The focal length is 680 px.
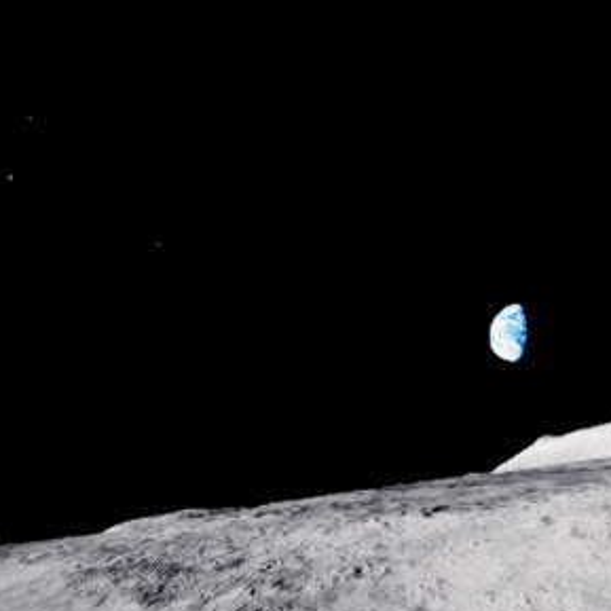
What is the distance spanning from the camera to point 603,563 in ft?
60.8

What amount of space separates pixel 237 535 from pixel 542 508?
2695cm

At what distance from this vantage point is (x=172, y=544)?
5310 centimetres

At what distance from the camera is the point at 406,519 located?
42.1 m

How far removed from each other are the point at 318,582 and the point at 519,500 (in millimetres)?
17900

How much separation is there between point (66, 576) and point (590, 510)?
108ft

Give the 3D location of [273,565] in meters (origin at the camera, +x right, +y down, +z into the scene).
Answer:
(-1.43, 13.14, 32.58)

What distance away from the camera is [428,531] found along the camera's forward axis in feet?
108

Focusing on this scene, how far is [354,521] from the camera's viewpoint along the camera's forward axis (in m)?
47.6

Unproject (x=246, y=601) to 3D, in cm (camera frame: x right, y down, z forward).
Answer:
(-218, 1170, 2552)

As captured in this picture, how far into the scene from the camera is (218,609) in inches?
986

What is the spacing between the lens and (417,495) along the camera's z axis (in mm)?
67174

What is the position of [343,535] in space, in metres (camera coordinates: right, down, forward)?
(2.42, 14.06, 39.08)

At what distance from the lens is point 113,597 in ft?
106

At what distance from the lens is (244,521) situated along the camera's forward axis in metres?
66.9
